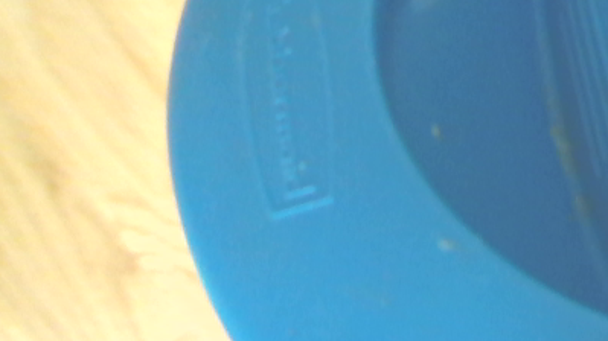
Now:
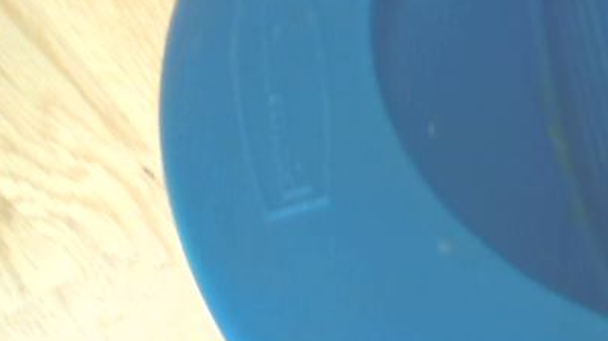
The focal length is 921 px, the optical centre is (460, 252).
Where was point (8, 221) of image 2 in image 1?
[131, 275]
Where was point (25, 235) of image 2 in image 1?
[146, 288]
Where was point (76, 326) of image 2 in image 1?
out of view
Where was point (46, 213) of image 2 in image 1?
[166, 267]
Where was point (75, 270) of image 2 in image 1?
[191, 324]
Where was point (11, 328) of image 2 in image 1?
out of view
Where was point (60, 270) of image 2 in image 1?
[177, 324]
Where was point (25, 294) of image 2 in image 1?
out of view
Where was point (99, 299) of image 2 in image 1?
out of view
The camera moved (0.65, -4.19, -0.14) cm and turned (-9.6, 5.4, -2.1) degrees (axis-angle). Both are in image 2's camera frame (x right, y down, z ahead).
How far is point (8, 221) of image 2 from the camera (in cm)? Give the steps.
In image 1: (131, 275)
Lens distortion: small
With the camera's turn undone = (131, 275) rotated by (9.6, -5.4, 2.1) degrees = (27, 103)
Shift in y = 103 - 221 = -118 px
Pixels from centre = 103 - 252 = -149 px
Depth = (focal length * move down - pixels from centre * move ahead) / shift = (921 * (-4.19) - (-149) * (-0.14)) / (-118) = (-3858.99 - 20.86) / (-118) = -3879.85 / (-118) = 32.9 cm
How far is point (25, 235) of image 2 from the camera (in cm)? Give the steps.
In image 1: (146, 288)
Lens distortion: small
With the camera's turn undone = (146, 288) rotated by (9.6, -5.4, 2.1) degrees = (44, 118)
Shift in y = 118 - 235 = -117 px
Pixels from centre = 118 - 252 = -134 px
Depth = (focal length * move down - pixels from centre * move ahead) / shift = (921 * (-4.19) - (-134) * (-0.14)) / (-117) = (-3858.99 - 18.76) / (-117) = -3877.75 / (-117) = 33.1 cm
